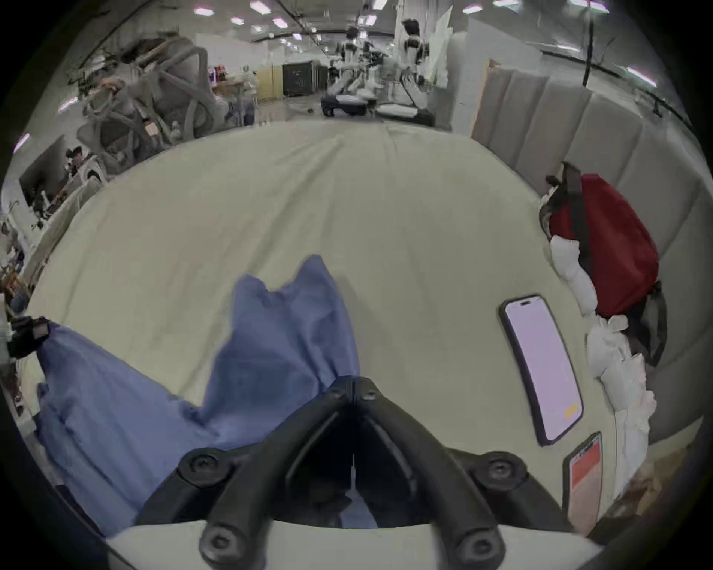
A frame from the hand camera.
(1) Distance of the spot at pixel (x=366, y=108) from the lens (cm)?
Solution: 252.9 cm
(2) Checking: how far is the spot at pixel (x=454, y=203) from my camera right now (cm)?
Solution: 30.2 cm
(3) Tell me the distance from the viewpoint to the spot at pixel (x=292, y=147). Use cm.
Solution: 42.5 cm
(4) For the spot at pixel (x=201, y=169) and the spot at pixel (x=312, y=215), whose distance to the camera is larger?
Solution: the spot at pixel (x=201, y=169)
